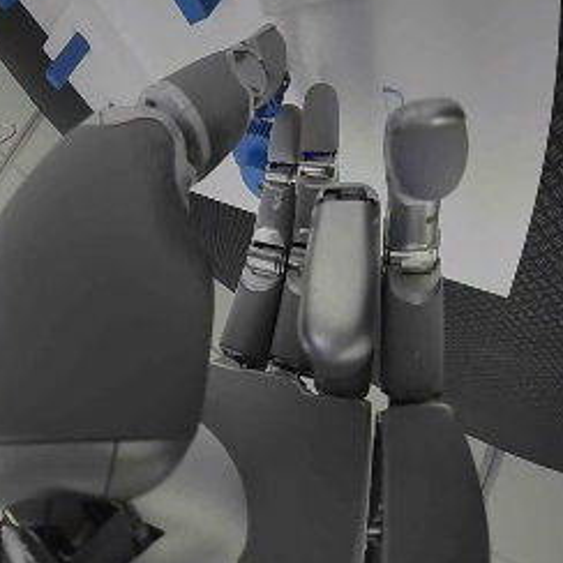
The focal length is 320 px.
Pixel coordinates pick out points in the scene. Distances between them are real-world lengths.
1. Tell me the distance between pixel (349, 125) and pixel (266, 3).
Estimated: 63 mm.
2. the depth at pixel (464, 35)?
80 mm from the camera.
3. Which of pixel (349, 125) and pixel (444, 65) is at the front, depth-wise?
Pixel (444, 65), by the look of it.
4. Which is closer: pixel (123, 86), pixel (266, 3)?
The nearer one is pixel (266, 3).
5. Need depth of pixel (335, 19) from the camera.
Estimated at 97 mm.
